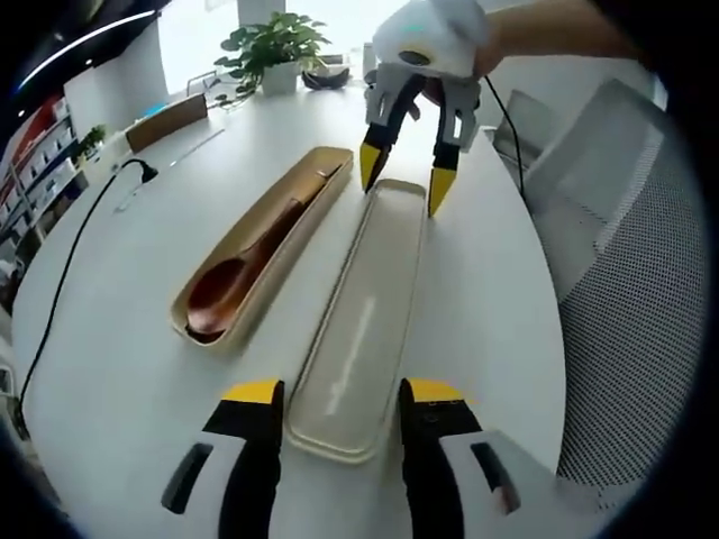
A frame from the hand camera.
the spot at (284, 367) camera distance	12.7 cm
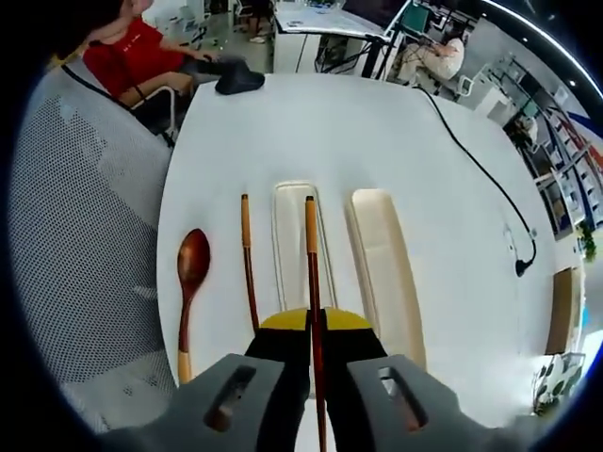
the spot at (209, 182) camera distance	22.6 cm
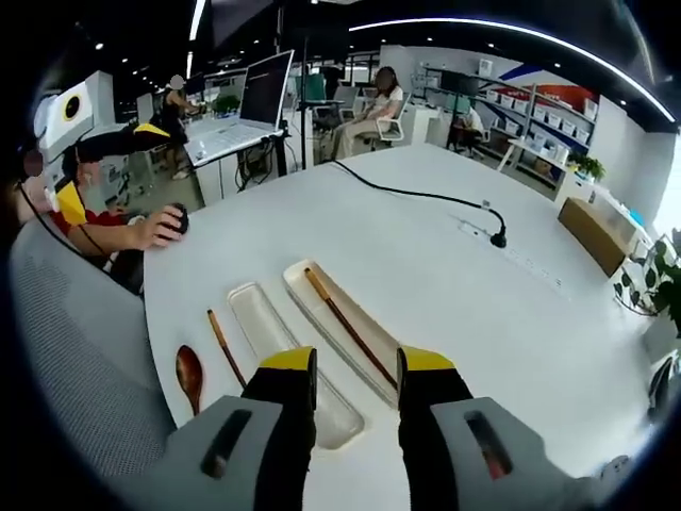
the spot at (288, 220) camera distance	42.8 cm
